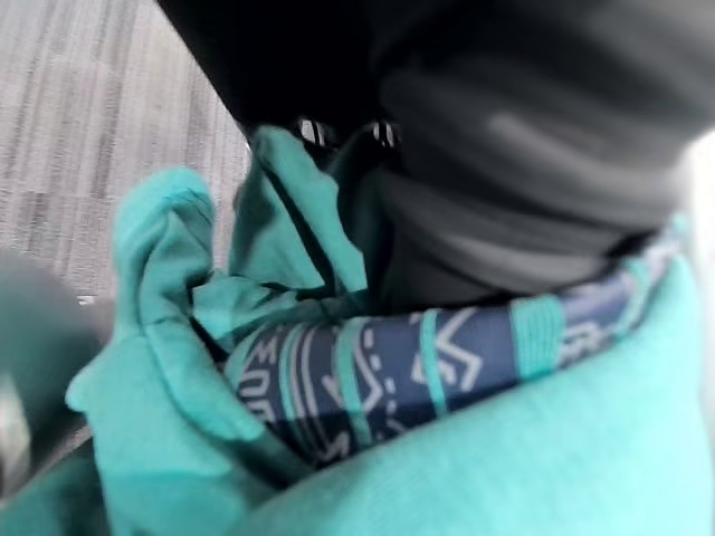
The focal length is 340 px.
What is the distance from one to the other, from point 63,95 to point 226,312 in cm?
80.6

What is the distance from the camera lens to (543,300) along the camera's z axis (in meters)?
0.06

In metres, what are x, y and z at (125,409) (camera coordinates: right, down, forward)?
(-0.046, 0.025, 0.065)

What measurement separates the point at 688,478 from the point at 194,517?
0.286 feet

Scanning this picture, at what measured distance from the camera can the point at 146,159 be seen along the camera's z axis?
25.58 inches

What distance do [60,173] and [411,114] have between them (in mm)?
786

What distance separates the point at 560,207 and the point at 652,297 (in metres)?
0.02

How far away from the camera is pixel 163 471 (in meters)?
0.06

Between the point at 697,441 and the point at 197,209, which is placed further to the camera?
the point at 197,209

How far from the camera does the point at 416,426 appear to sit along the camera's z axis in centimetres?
6.1

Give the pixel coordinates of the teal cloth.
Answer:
(169, 447)

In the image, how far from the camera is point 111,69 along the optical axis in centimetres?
64.3

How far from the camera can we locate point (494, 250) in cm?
6.4

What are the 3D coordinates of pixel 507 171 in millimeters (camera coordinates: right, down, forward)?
(25, -19, 59)

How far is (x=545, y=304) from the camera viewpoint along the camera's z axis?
0.196 feet

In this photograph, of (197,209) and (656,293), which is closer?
(656,293)

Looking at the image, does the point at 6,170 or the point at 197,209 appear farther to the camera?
the point at 6,170

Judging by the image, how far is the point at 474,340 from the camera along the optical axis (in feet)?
0.20
